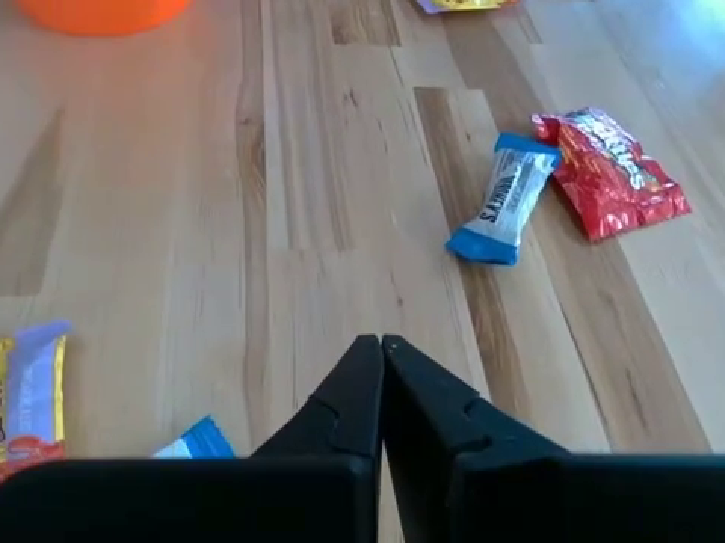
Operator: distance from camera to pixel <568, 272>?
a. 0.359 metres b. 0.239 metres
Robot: b. 0.239 metres
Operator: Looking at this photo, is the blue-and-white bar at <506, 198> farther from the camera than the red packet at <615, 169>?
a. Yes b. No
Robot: b. No
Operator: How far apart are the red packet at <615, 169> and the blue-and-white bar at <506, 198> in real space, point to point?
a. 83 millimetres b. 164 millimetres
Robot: a. 83 millimetres
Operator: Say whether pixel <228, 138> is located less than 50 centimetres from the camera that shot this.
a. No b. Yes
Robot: b. Yes
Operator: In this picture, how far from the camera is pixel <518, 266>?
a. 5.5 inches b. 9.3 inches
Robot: b. 9.3 inches
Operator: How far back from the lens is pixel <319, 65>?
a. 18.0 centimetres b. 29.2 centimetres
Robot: b. 29.2 centimetres
